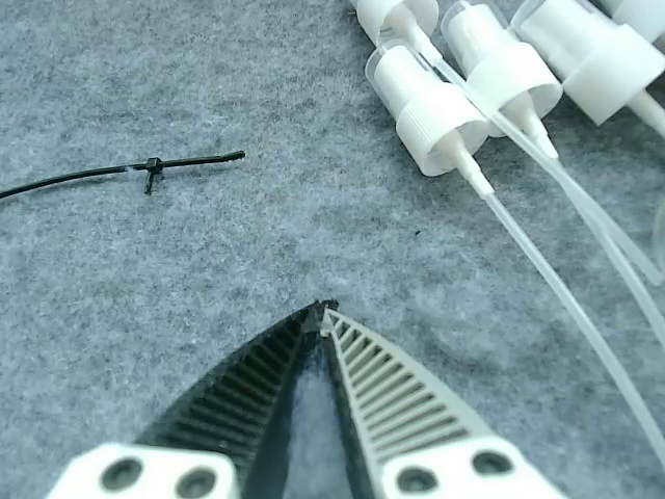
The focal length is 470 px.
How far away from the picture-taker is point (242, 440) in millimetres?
85

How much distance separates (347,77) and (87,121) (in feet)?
0.347

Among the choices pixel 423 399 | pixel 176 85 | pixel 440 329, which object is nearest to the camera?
pixel 423 399

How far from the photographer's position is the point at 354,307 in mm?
144

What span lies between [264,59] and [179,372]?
11.7 centimetres

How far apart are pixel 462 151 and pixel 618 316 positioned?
62 mm

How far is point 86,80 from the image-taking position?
7.69 inches

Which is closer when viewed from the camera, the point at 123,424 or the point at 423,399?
the point at 423,399

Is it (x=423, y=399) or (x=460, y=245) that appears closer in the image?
(x=423, y=399)

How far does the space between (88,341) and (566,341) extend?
150 mm

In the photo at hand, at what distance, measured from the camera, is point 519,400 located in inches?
5.02

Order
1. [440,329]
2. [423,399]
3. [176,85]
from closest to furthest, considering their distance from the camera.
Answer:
1. [423,399]
2. [440,329]
3. [176,85]

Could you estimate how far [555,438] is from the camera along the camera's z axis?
0.404ft

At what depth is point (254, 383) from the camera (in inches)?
4.05

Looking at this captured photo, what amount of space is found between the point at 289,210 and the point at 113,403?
0.277 ft

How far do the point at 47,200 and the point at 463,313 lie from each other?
6.26 inches

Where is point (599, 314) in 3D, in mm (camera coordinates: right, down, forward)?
(73, 18, 129)

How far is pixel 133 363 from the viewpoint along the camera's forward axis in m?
0.154

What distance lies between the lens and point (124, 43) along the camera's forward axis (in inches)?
7.74

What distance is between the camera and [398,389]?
0.098 metres

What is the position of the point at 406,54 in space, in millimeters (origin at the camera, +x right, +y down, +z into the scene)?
(24, -61, 149)

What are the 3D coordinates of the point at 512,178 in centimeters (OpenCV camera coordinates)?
(5.6, -2.2, 14.5)

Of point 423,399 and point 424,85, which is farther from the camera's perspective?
point 424,85
